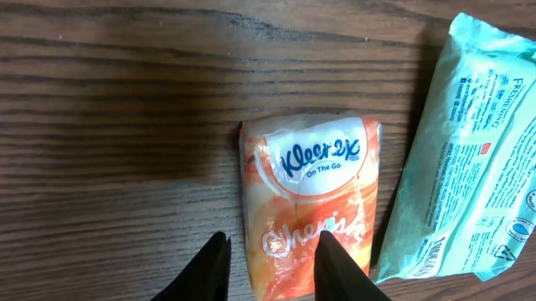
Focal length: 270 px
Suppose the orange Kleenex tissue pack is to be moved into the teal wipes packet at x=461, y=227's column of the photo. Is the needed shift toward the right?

Yes

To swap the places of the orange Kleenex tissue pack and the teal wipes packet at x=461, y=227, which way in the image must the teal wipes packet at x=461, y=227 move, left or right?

Left

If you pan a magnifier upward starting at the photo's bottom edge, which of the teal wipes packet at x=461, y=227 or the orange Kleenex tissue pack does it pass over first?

The teal wipes packet

